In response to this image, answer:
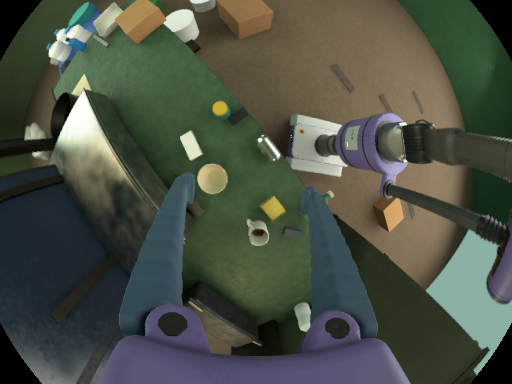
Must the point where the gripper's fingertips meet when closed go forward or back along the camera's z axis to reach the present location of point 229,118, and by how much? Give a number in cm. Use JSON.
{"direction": "forward", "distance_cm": 37.9}

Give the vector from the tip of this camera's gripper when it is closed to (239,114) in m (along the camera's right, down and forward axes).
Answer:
(-0.057, -0.328, 0.377)

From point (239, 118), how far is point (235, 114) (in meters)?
0.025

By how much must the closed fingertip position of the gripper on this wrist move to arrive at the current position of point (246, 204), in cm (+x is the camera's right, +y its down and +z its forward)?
(-3.1, 5.8, 49.7)

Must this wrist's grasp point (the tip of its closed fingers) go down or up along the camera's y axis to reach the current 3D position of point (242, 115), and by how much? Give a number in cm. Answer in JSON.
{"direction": "up", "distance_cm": 32.4}

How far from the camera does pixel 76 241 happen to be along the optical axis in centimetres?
47.7

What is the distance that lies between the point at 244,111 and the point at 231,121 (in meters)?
0.070

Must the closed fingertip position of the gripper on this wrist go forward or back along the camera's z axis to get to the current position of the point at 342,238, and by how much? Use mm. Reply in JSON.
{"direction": "back", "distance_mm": 183}

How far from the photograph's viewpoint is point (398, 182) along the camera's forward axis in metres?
1.730

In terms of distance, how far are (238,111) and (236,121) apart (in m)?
0.045

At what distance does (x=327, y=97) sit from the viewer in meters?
1.490

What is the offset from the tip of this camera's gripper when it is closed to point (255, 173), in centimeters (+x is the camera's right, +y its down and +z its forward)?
(1.0, -8.3, 46.7)

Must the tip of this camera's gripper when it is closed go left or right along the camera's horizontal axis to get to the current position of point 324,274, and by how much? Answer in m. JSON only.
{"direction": "right", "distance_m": 0.050}

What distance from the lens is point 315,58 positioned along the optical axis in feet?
4.535

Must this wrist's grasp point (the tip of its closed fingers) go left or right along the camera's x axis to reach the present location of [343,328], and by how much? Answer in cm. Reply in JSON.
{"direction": "right", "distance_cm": 4.1}

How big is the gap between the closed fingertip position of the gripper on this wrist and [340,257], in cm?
22.2

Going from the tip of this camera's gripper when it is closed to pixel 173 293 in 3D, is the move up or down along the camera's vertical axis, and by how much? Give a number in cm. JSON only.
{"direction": "down", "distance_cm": 4.0}

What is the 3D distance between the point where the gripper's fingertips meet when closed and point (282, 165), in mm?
496

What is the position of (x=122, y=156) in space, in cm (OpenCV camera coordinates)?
(-54.6, -14.5, 55.1)

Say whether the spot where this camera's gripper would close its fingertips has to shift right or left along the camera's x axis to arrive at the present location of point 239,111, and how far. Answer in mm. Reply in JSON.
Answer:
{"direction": "left", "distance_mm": 57}
